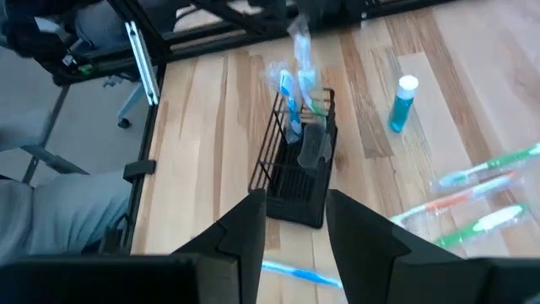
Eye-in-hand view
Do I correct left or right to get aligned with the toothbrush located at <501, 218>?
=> Right
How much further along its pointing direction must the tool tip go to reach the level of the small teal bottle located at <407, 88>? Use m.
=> 0.243 metres
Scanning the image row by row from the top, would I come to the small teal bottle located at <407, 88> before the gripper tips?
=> Yes
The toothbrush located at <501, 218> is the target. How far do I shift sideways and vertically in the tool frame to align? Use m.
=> Right: 0.262 metres / down: 0.128 metres
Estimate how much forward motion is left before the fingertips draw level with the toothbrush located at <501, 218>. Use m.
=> 0.178 metres
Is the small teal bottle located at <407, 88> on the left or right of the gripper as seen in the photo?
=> Right
